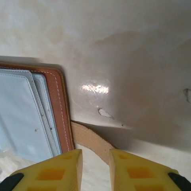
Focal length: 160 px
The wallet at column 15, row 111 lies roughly 7.4 cm from the fingertips.
